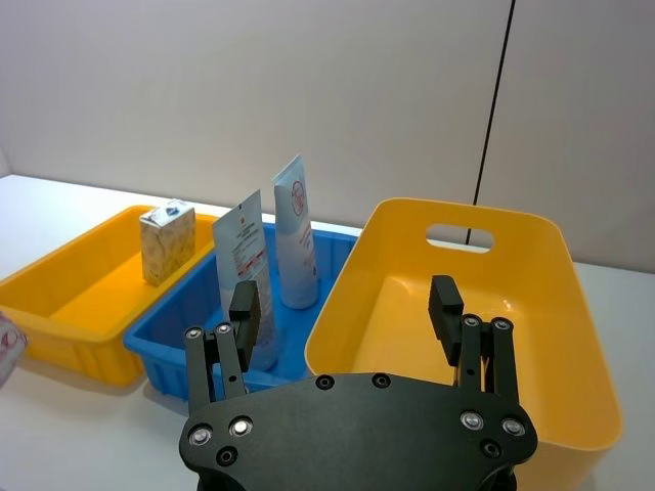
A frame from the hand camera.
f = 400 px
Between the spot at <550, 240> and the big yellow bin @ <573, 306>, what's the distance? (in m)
approx. 0.081m
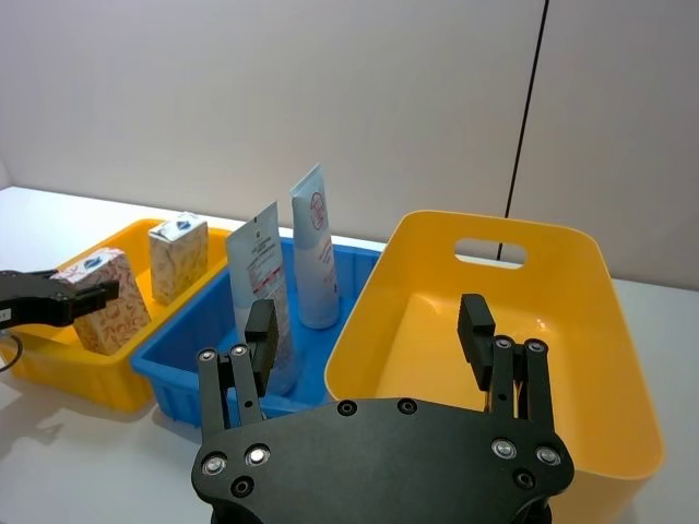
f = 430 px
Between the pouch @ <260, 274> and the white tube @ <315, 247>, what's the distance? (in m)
approx. 0.091m
